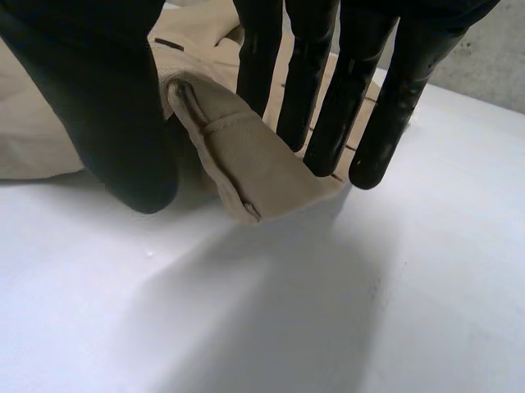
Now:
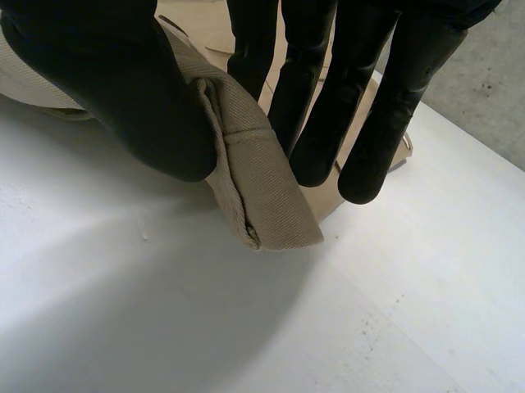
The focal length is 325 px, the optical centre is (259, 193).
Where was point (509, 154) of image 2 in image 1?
[509, 103]
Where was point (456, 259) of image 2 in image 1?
[462, 213]
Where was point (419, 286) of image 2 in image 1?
[425, 244]
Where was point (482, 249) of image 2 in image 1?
[490, 197]
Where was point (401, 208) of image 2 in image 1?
[397, 178]
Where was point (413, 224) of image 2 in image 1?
[412, 190]
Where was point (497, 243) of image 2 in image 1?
[506, 189]
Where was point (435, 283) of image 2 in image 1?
[442, 239]
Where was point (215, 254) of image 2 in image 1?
[217, 255]
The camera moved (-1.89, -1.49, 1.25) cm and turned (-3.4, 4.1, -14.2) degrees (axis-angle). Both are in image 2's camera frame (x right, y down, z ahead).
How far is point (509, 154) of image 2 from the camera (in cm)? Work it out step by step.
Match in image 1: (509, 103)
Lens distortion: small
Without the rotation = (509, 103) rotated by (3.4, -4.1, 14.2) degrees = (493, 147)
Shift in x = 493 - 509 = -16 px
Pixels from centre = 493 - 259 = 234 px
Depth = (focal length * move right - pixels from centre * move ahead) / shift = (325 * (-1.89) - 234 * 1.25) / (-16) = (-614.25 - 292.5) / (-16) = -906.75 / (-16) = 56.7 cm
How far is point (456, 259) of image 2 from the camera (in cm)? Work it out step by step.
Match in image 1: (462, 213)
Lens distortion: small
Without the rotation = (462, 213) rotated by (3.4, -4.1, 14.2) degrees = (422, 238)
Shift in x = 422 - 456 = -34 px
Pixels from centre = 422 - 259 = 163 px
Depth = (focal length * move right - pixels from centre * move ahead) / shift = (325 * (-1.89) - 163 * 1.25) / (-34) = (-614.25 - 203.75) / (-34) = -818 / (-34) = 24.1 cm
